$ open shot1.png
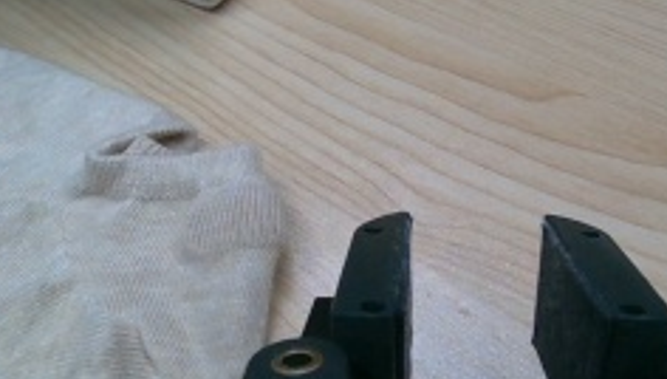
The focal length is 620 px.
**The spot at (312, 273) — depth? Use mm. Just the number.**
150

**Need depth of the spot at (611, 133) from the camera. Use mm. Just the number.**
175

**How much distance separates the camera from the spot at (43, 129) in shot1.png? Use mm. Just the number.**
196

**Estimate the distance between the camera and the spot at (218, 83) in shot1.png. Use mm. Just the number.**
205

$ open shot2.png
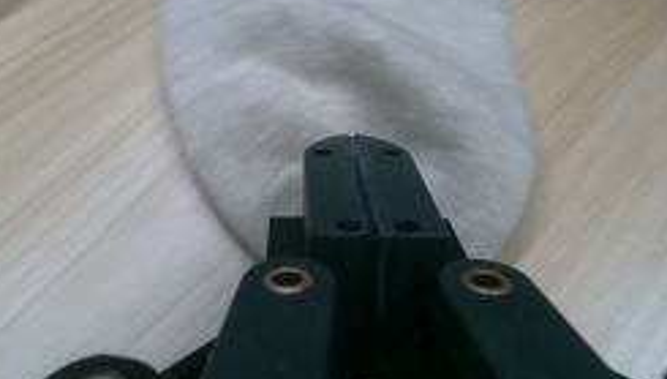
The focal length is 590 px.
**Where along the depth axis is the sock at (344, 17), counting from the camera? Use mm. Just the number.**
131

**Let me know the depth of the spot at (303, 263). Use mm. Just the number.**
71

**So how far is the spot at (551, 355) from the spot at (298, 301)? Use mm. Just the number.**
26

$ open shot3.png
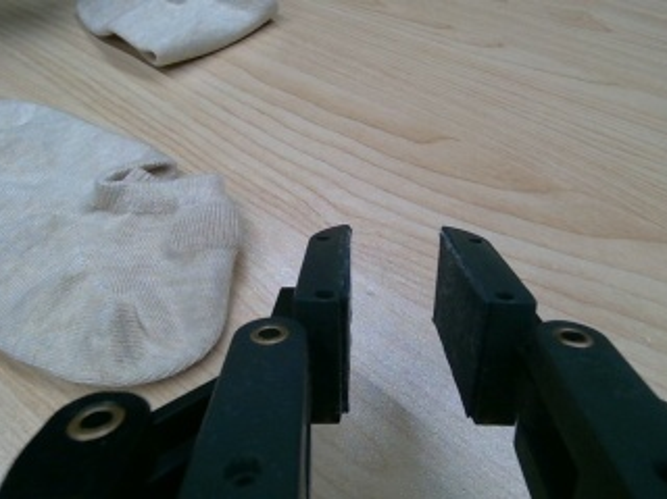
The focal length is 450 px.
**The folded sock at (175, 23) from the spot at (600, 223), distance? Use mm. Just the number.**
215

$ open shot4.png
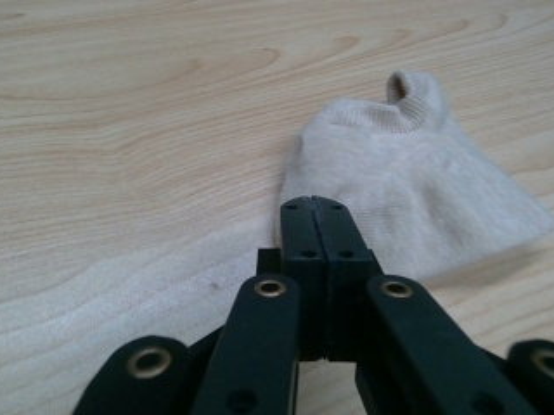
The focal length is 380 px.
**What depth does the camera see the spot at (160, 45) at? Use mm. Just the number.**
186

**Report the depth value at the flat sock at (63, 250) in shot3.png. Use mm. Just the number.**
156

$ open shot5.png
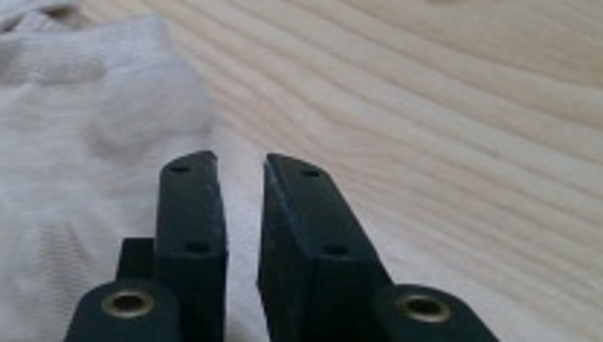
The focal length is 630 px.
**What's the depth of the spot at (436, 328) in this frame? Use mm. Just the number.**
70

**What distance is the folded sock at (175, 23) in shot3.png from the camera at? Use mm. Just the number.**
227

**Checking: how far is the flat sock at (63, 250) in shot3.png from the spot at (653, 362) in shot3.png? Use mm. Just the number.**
192

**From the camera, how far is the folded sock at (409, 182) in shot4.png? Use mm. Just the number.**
132

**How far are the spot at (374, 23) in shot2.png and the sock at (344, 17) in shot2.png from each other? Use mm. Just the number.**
7

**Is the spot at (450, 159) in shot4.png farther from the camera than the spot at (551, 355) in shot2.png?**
yes

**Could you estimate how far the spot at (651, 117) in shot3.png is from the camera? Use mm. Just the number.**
209

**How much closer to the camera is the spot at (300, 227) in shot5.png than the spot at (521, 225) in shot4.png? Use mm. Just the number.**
47

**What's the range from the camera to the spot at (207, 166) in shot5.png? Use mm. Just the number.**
100

